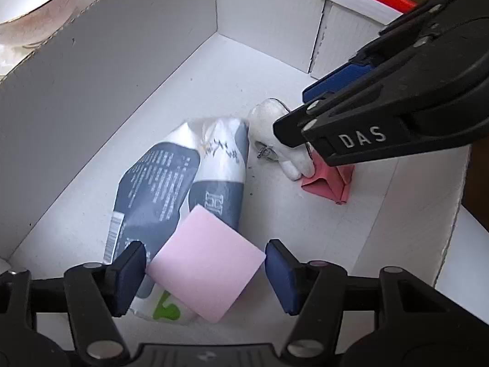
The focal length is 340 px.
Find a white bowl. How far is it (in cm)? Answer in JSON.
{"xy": [30, 0], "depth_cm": 27.7}
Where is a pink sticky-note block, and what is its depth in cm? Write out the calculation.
Pixel: (205, 263)
Edges: (170, 237), (241, 291)
Size in pixels = sqrt((241 - 170)^2 + (291 - 237)^2) = 89 px
Physical size: about 4.0 cm
Depth = focal length * physical size / size in pixels = 340 * 4.0 / 89 = 15.3 cm
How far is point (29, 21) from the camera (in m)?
0.233
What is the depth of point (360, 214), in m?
0.225
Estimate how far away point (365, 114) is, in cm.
9.9
